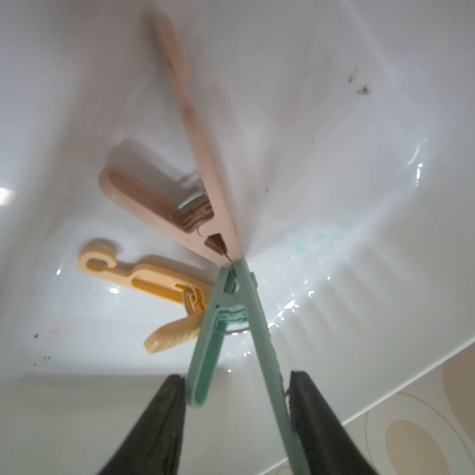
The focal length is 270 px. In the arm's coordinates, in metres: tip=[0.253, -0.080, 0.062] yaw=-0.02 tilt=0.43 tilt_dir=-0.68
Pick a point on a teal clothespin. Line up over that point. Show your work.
Teal clothespin: pixel (234, 304)
Going straight down, the gripper lands at: (220, 330)
Gap right in the image ~ 0.006 m
Gap up in the image ~ 0.013 m
Image right, in the arm's axes = (cos(yaw), sin(yaw)) = (cos(-0.02), sin(-0.02)) = (1.000, -0.020)
Image up, in the arm's axes = (-sin(yaw), cos(yaw)) = (0.020, 1.000)
Move = gap right * image right + gap up * image up = 0.006 * (1.000, -0.020) + 0.013 * (0.020, 1.000) = (0.006, 0.013) m
New position = tip + move = (0.253, -0.080) + (0.006, 0.013) = (0.259, -0.067) m
Length of the move = sqrt(0.006**2 + 0.013**2) = 0.014 m
Lined up before the move (within 0.02 m)? 0.014 < 0.02, so yes
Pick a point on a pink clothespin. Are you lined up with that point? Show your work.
Pink clothespin: pixel (196, 223)
Going straight down, the gripper lands at: (220, 330)
Gap right in the image ~ -0.003 m
Gap up in the image ~ 0.042 m
Image right, in the arm's axes = (cos(yaw), sin(yaw)) = (cos(-0.02), sin(-0.02)) = (1.000, -0.020)
Image up, in the arm's axes = (-sin(yaw), cos(yaw)) = (0.020, 1.000)
Move = gap right * image right + gap up * image up = -0.003 * (1.000, -0.020) + 0.042 * (0.020, 1.000) = (-0.002, 0.042) m
New position = tip + move = (0.253, -0.080) + (-0.002, 0.042) = (0.251, -0.038) m
Length of the move = sqrt((-0.002)**2 + 0.042**2) = 0.042 m
Lined up (within 0.02 m)? 0.042 >= 0.02, so no
